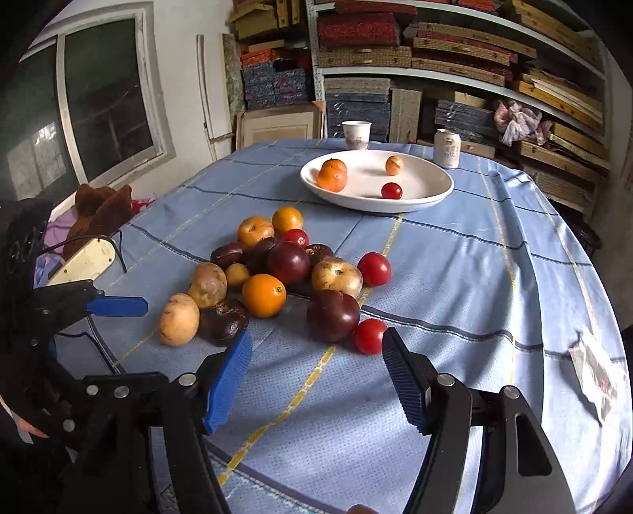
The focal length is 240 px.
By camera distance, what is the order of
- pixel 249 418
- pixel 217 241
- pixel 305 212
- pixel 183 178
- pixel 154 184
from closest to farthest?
pixel 249 418
pixel 217 241
pixel 305 212
pixel 154 184
pixel 183 178

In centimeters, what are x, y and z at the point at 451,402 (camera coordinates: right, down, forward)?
(4.3, 4.3, 6.1)

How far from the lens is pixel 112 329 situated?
0.637 feet

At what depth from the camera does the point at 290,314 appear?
8.27 inches

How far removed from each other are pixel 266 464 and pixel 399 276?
7.96 inches

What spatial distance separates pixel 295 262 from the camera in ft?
0.675

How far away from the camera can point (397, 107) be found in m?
1.120

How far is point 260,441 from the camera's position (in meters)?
0.111

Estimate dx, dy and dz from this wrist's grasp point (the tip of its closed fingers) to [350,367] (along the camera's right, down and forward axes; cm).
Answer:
(2.2, 3.5, 3.9)

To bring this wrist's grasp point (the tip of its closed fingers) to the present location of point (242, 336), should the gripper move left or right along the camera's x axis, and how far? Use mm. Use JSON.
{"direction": "left", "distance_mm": 37}

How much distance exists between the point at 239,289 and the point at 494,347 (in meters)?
0.236

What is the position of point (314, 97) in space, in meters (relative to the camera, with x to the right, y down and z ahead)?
(-0.026, -1.107, 1.283)

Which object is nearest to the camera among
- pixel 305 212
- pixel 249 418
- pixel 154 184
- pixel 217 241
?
pixel 249 418

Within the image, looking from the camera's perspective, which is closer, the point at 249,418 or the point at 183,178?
the point at 249,418

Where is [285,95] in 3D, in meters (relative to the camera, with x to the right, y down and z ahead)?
(-0.225, -1.178, 1.334)

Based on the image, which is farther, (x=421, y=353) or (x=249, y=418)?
(x=421, y=353)

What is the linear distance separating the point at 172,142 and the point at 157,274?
4.395 feet

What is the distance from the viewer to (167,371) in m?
0.159

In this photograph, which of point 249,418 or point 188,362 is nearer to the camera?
point 249,418

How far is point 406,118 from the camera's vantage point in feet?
3.760

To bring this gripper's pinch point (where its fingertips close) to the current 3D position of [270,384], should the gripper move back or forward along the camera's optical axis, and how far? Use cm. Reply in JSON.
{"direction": "forward", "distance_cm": 2.7}

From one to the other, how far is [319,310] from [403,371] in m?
0.091

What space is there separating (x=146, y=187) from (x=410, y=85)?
1.635 meters

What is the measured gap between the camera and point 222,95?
127.5cm

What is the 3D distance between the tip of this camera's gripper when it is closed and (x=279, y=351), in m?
0.065

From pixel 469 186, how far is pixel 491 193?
0.051 m

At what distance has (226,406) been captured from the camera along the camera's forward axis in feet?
0.250
